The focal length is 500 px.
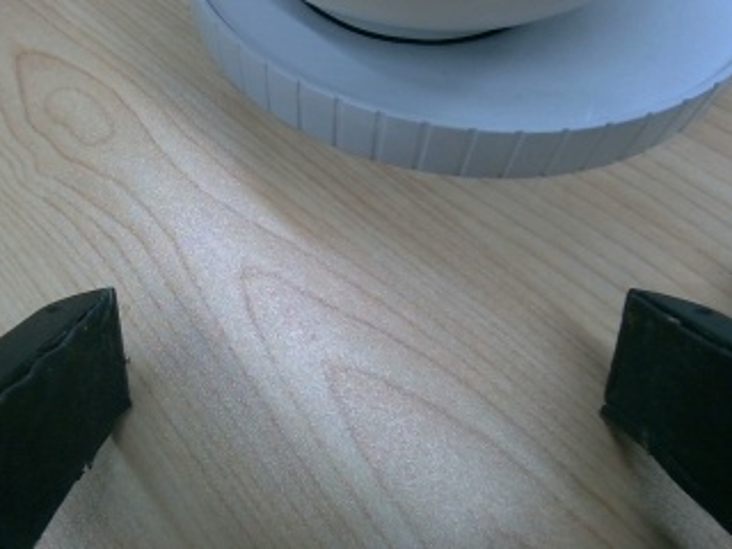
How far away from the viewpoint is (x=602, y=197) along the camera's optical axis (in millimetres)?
121

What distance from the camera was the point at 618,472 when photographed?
0.093 metres

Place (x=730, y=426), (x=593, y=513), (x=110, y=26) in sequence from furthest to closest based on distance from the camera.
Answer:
(x=110, y=26), (x=593, y=513), (x=730, y=426)

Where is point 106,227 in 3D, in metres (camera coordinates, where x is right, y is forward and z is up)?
(-0.059, 0.107, 0.011)

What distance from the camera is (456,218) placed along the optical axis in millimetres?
115

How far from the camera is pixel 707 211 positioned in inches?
4.78

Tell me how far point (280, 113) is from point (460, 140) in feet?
0.149

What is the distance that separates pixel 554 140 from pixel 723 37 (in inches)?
2.20

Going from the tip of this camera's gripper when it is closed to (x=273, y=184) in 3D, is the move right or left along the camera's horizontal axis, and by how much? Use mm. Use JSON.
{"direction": "left", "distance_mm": 21}

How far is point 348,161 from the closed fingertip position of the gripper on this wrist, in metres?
0.035

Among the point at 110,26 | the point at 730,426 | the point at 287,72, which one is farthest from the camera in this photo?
the point at 110,26

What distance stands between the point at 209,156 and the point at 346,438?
74 mm

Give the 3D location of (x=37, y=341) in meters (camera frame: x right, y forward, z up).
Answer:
(-0.040, 0.057, -0.008)

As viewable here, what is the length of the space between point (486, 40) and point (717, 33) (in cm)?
5.7

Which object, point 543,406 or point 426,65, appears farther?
point 426,65

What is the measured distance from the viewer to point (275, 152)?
12.1 centimetres

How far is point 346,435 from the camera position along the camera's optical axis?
92mm

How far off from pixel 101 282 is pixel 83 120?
1.90 inches

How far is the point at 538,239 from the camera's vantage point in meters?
0.115

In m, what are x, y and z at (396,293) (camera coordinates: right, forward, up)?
(0.006, 0.106, -0.004)

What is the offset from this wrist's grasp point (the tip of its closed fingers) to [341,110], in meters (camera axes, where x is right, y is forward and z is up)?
(-0.004, 0.000, 0.044)

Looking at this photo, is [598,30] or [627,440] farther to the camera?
[598,30]

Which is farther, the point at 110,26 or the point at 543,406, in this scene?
the point at 110,26

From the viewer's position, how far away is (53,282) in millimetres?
101

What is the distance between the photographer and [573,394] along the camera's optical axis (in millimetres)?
99

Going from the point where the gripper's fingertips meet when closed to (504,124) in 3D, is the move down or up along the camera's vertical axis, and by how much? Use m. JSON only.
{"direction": "up", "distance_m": 0.039}
